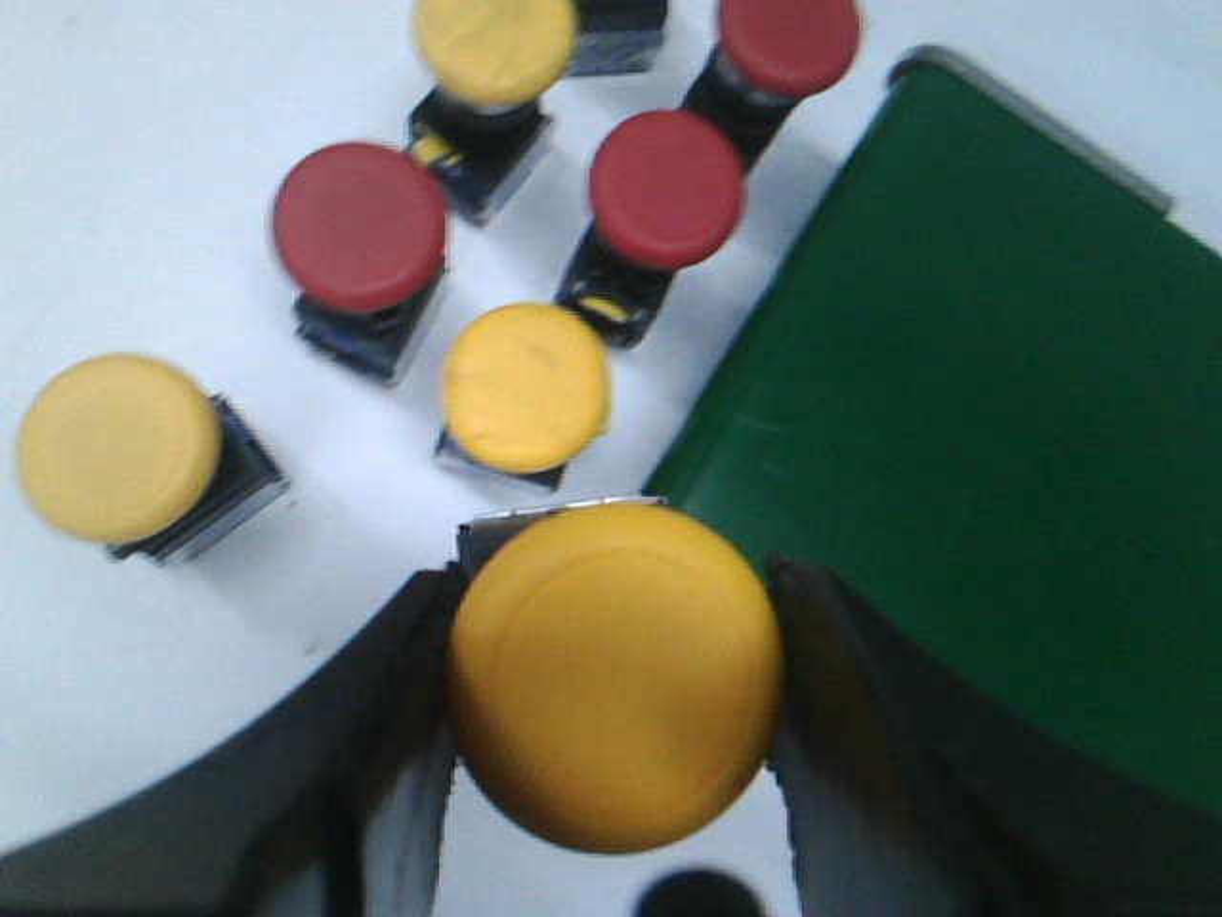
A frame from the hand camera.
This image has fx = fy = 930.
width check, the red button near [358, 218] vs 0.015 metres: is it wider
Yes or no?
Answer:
Yes.
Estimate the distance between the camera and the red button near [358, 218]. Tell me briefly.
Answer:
Its depth is about 0.207 metres.
